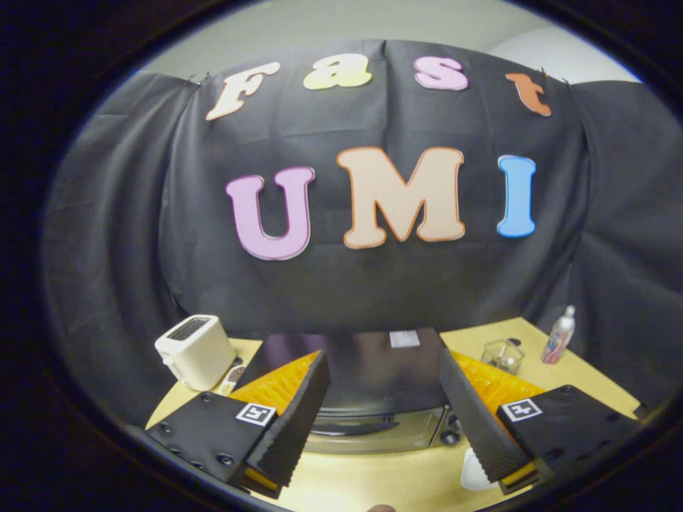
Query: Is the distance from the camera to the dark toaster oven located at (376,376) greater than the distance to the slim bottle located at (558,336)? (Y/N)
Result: N
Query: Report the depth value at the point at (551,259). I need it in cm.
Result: 58.0 centimetres
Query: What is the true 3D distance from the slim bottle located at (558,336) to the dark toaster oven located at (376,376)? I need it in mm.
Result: 468 millimetres
